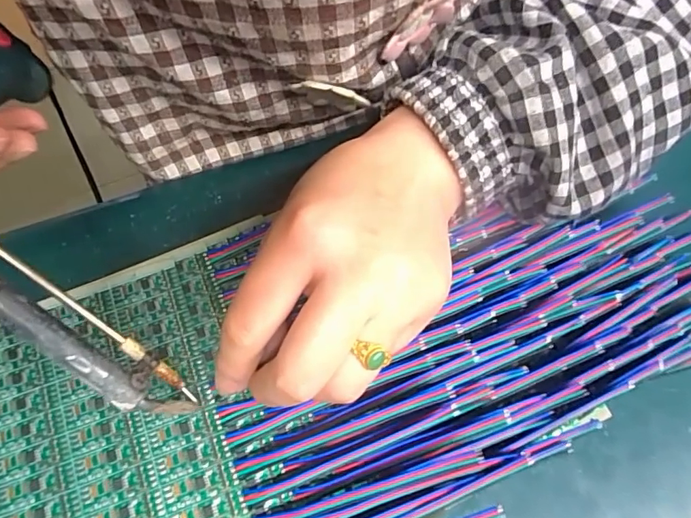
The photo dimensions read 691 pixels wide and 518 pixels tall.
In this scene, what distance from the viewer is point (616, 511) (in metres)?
0.214

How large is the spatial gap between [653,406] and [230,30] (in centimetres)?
26.0

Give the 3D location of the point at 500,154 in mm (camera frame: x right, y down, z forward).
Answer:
(65, -44, 212)

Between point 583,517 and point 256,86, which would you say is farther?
point 256,86

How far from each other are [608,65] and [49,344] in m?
0.244

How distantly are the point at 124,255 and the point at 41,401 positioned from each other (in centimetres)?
8.6

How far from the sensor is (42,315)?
16.4 cm

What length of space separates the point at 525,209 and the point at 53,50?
23.8 centimetres

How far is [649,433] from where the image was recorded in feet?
0.753

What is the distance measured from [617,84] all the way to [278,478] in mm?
220

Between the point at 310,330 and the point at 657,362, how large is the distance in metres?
0.166

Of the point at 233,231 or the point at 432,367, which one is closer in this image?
the point at 432,367

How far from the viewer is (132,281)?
23.0 centimetres

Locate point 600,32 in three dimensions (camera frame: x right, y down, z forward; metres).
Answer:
(0.102, -0.091, 0.206)

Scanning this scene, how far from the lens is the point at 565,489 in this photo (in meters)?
0.217

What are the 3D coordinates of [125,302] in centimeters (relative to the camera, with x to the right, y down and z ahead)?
(-10.7, 2.2, 22.5)

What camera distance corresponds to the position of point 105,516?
7.38 inches

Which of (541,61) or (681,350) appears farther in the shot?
(681,350)

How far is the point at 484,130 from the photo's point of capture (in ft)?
0.678

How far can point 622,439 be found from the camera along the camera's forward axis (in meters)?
0.228

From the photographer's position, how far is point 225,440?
202mm
